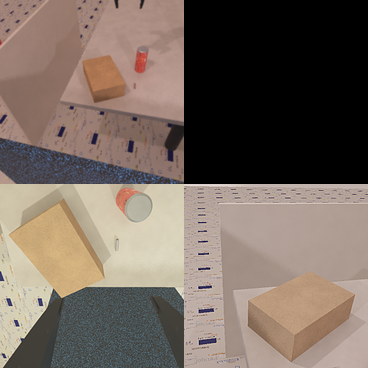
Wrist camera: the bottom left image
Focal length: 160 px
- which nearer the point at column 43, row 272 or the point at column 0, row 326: the point at column 43, row 272
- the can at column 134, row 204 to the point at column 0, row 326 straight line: 1789 millimetres
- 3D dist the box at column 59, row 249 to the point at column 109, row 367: 560 millimetres
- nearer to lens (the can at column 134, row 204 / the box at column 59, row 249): the can
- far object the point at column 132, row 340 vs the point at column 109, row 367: the point at column 132, row 340
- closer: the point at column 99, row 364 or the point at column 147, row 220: the point at column 147, row 220
